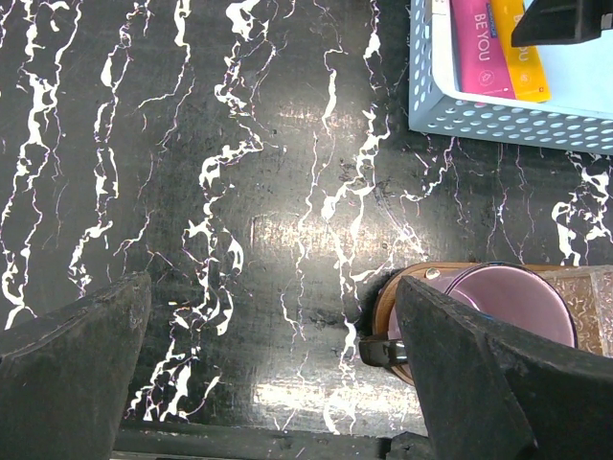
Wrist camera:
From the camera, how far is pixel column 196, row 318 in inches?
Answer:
The estimated depth of pixel column 196, row 318 from the camera is 12.9 inches.
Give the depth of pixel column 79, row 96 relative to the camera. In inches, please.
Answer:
Along the camera's viewing axis, pixel column 79, row 96 is 13.5 inches out.
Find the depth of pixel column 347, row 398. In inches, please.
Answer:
Seen from the camera, pixel column 347, row 398 lies at a depth of 13.3 inches.
